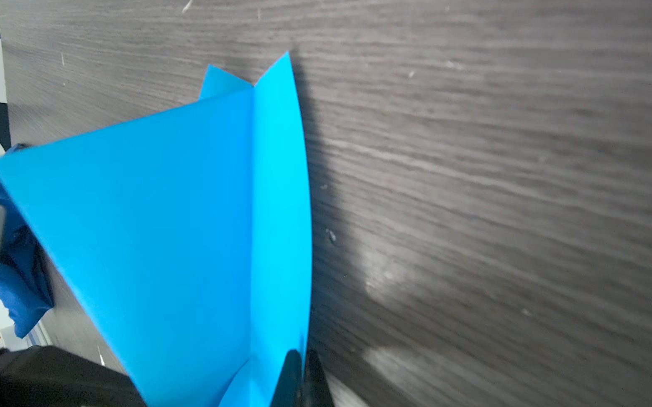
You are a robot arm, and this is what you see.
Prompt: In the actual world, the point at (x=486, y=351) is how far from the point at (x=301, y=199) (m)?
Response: roughly 0.063m

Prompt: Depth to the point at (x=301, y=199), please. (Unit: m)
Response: roughly 0.092m

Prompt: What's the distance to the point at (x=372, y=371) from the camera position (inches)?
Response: roughly 3.6in

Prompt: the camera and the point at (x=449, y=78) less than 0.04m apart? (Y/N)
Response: N

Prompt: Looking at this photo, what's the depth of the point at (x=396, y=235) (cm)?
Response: roughly 8.1cm

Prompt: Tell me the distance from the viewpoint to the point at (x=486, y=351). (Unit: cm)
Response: roughly 7.3cm

